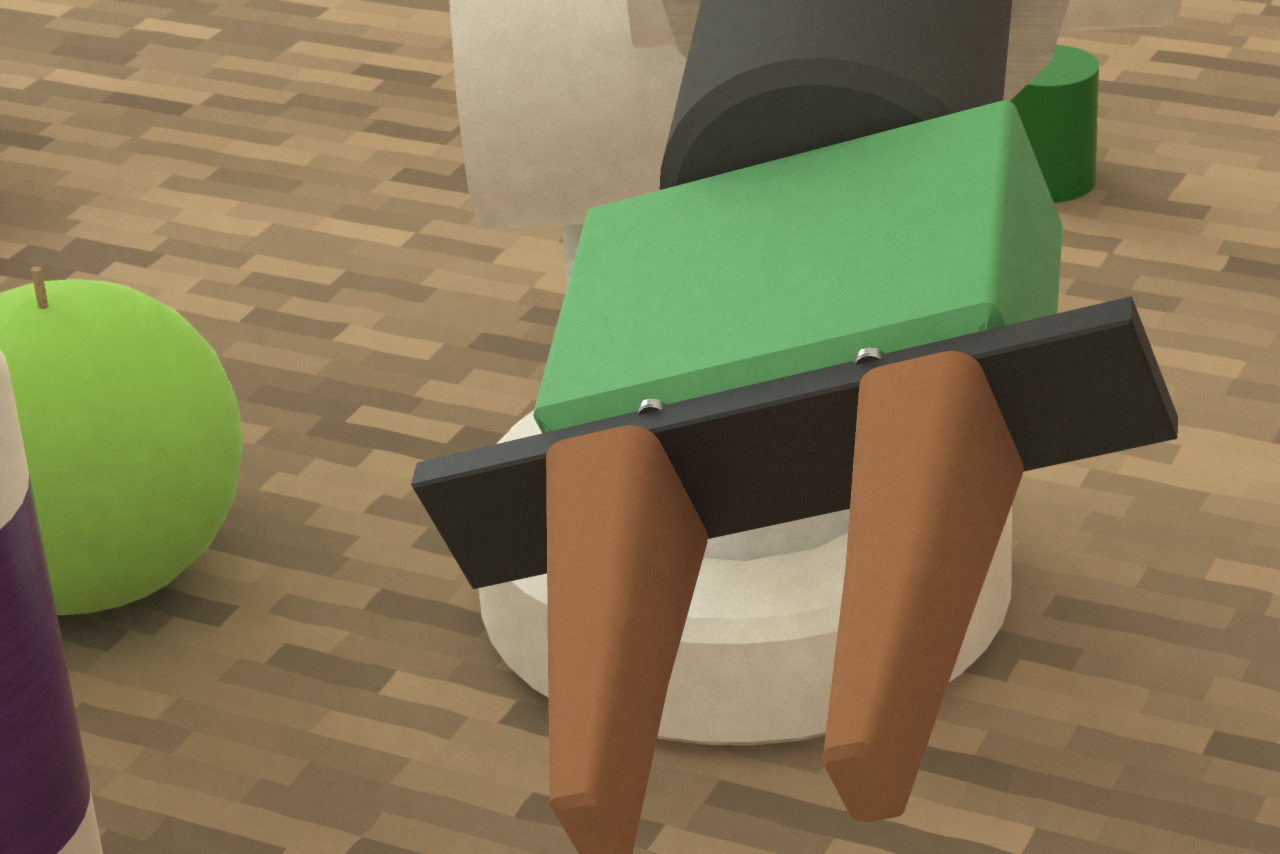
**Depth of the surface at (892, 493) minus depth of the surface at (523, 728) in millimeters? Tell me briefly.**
Approximately -279 mm.

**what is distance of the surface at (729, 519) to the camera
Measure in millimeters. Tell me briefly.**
The surface at (729, 519) sits about 432 mm away.

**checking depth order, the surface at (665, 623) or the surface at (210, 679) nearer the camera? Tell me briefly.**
The surface at (665, 623) is nearer.

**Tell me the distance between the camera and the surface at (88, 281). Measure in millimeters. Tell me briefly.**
About 711 mm.

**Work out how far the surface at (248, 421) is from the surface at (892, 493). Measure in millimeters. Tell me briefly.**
That's roughly 428 mm.

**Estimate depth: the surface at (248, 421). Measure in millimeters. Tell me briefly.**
Approximately 796 mm.

